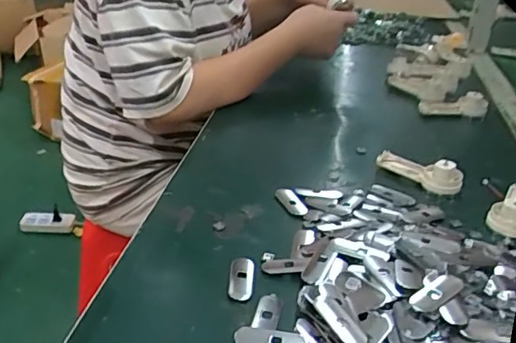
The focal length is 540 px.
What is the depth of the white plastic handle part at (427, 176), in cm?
59.6
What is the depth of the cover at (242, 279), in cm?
44.9
